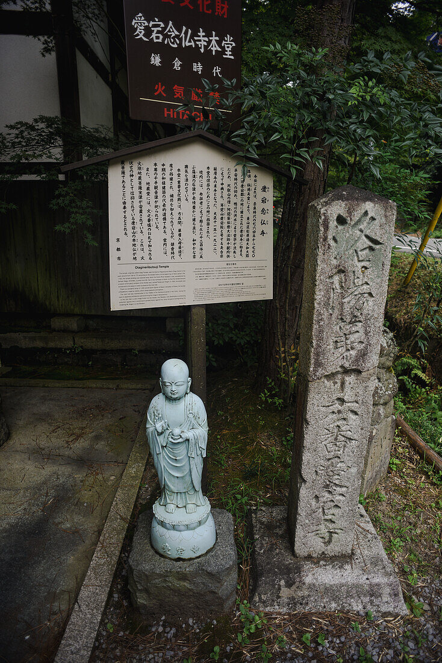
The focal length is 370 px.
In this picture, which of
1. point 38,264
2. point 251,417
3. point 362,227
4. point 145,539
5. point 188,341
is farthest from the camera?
point 38,264

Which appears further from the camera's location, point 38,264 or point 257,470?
point 38,264

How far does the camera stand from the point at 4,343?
6.66 m

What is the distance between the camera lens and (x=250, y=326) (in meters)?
5.85

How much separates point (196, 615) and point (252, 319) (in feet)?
12.7

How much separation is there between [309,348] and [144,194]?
187 cm

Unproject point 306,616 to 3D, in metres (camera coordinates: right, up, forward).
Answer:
(0.66, -2.18, 2.80)

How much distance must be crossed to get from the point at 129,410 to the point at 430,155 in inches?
186

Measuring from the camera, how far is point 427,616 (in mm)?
2812

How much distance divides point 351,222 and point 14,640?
3.67m

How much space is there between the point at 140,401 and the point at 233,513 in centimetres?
251

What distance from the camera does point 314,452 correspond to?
2.75m

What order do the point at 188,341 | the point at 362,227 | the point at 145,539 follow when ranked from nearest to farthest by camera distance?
the point at 362,227 < the point at 145,539 < the point at 188,341

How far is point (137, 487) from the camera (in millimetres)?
3779

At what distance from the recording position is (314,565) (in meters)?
2.96

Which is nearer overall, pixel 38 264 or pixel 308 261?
pixel 308 261

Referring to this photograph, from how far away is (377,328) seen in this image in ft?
8.41

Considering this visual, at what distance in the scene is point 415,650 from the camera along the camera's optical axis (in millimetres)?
2604

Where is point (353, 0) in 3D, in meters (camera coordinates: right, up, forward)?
(1.43, 3.57, 3.96)

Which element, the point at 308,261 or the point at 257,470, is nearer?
the point at 308,261

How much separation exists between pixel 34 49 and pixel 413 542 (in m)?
8.29

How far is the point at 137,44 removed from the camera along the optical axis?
10.1ft

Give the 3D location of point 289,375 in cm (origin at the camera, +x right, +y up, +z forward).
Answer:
(87, -55, 464)
